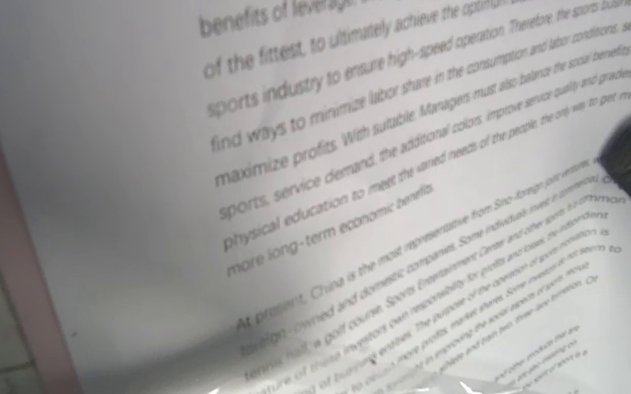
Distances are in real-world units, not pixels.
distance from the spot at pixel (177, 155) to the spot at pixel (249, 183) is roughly 1.6 centimetres
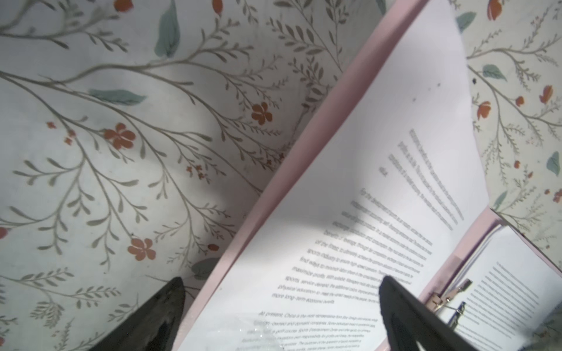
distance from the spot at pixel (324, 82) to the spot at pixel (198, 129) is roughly 9.4 centimetres
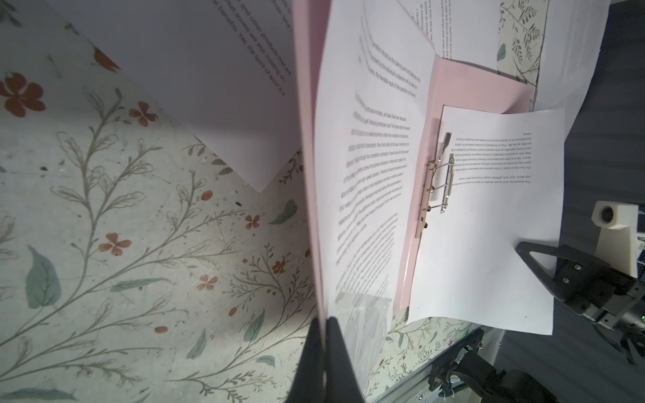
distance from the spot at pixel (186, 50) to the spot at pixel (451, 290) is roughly 41.7 centimetres
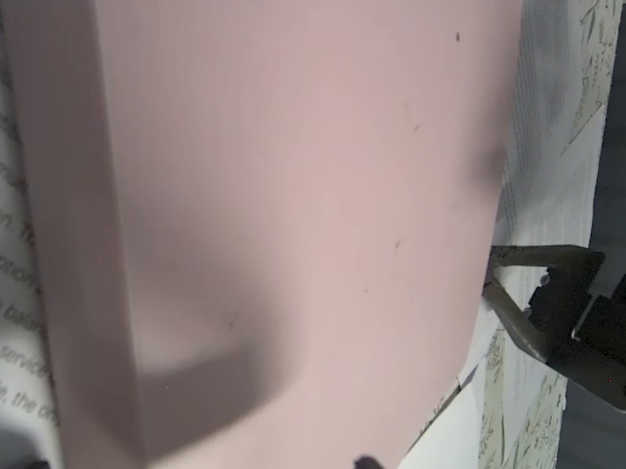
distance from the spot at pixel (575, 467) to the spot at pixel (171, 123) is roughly 81.0 centimetres
